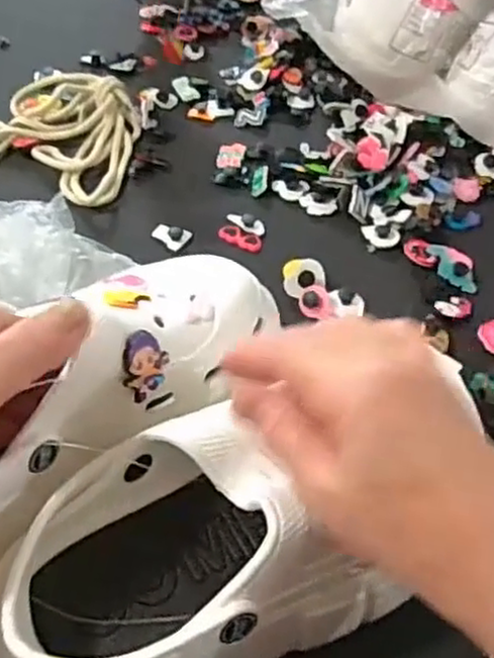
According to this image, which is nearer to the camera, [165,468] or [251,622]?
[251,622]

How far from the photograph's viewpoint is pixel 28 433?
0.313 m

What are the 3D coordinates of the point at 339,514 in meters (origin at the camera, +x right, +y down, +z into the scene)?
(0.031, 0.061, 0.245)

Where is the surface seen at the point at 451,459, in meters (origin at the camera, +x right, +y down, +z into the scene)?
(0.065, 0.041, 0.233)

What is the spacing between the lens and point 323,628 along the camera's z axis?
324 millimetres

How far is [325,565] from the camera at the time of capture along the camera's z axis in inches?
11.55

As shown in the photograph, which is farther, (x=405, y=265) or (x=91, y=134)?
(x=91, y=134)

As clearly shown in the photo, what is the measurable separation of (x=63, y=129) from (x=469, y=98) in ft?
1.114

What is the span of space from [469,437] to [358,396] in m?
0.038

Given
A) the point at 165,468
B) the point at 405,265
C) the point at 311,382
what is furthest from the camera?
the point at 405,265

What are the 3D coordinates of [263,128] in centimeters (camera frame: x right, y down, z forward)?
(1.4, -17.7, 62.7)

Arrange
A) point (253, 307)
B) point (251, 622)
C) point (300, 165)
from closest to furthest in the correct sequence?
point (251, 622)
point (253, 307)
point (300, 165)

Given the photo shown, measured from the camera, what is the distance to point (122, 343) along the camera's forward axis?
1.077 feet

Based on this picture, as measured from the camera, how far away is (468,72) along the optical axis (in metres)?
0.559

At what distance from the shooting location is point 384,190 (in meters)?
0.553

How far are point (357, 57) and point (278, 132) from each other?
0.092 meters

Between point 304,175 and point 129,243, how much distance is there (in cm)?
15.1

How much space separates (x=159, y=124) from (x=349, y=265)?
9.18 inches

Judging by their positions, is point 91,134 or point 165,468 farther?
point 91,134

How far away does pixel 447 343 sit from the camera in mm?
467

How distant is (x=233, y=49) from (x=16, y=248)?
0.379 m

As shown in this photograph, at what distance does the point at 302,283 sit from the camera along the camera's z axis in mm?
494

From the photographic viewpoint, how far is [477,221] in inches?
21.52
